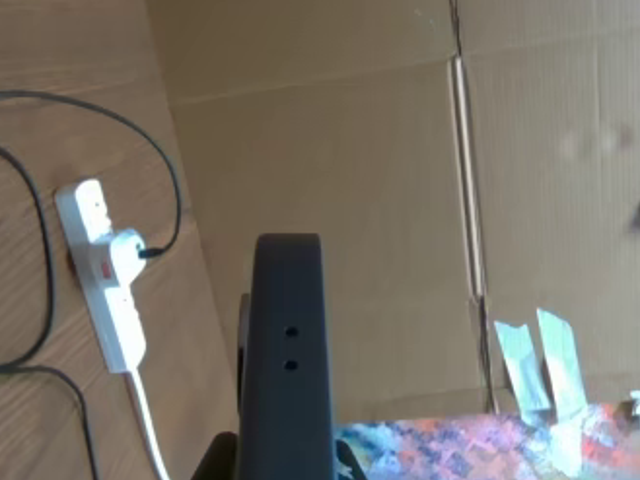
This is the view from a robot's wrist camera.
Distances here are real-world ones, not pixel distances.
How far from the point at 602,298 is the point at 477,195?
10.6 inches
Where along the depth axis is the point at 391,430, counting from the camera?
45.1 inches
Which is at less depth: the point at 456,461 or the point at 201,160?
the point at 201,160
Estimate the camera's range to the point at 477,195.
38.8 inches
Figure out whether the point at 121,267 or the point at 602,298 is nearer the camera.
the point at 121,267
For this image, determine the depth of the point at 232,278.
41.8 inches
